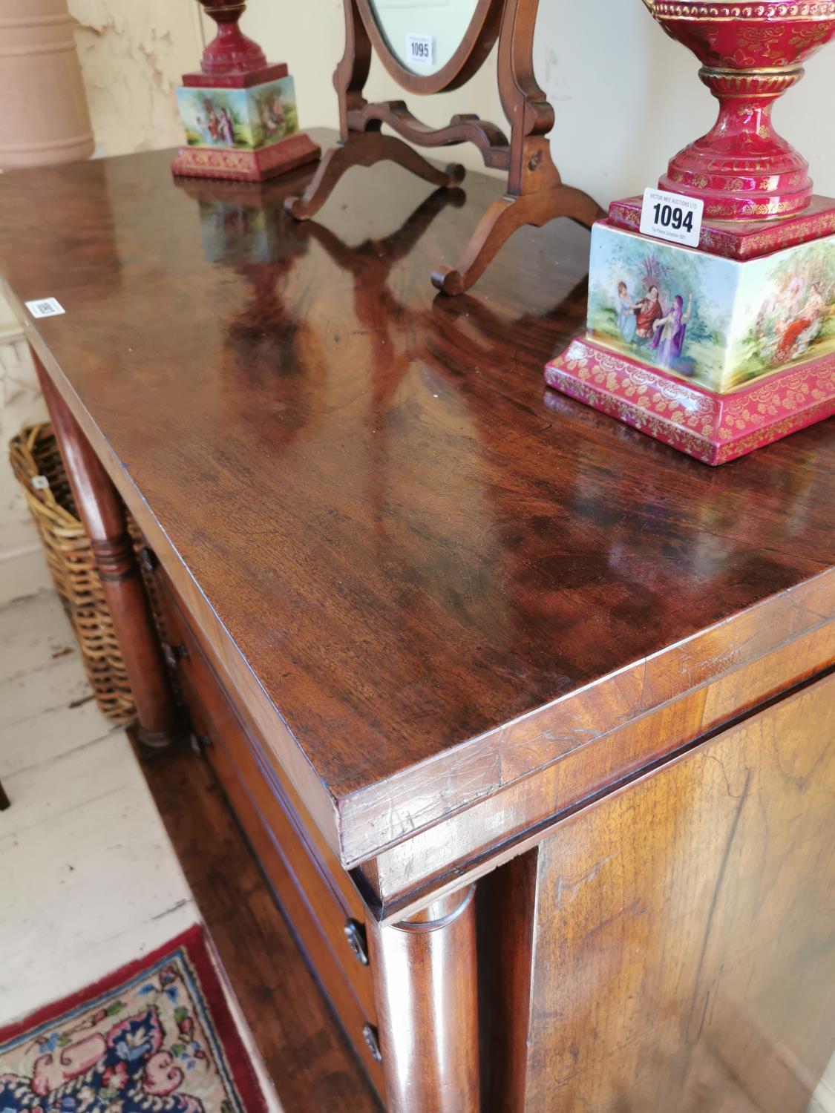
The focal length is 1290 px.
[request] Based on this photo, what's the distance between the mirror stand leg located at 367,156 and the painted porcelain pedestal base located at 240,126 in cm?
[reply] About 20 cm, straight-line.
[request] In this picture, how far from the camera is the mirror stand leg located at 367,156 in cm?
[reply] Somewhere near 143 cm.
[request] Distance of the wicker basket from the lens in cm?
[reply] Depth: 176 cm.
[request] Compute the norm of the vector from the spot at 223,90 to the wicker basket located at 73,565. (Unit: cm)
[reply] My estimate is 66 cm.
